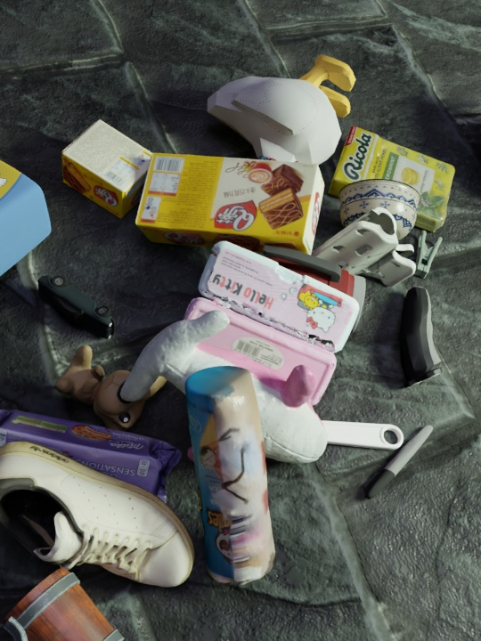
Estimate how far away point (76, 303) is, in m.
1.000
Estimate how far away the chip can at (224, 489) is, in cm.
85.6
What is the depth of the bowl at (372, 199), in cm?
115.6
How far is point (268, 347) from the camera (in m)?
0.991
